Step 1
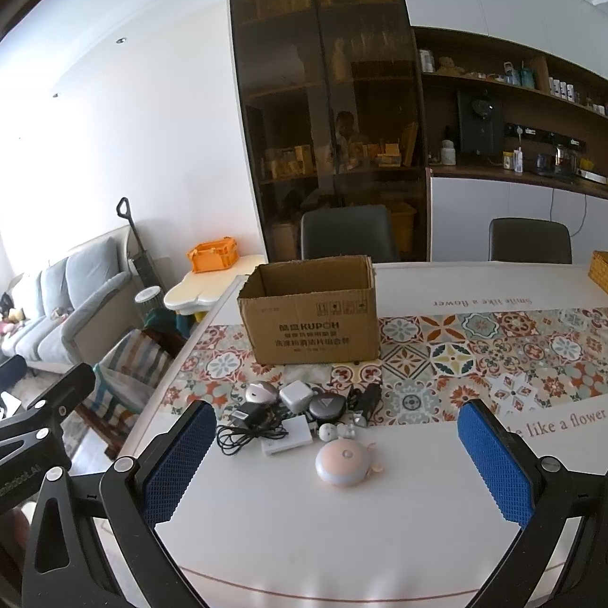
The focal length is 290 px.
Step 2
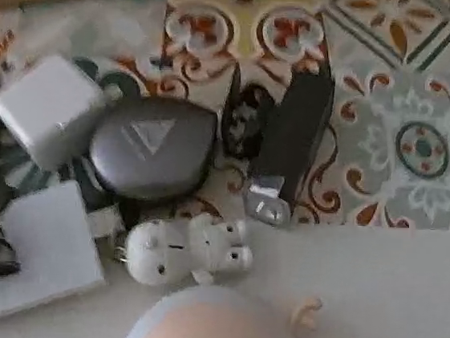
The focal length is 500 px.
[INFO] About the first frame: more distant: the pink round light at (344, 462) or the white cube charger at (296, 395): the white cube charger
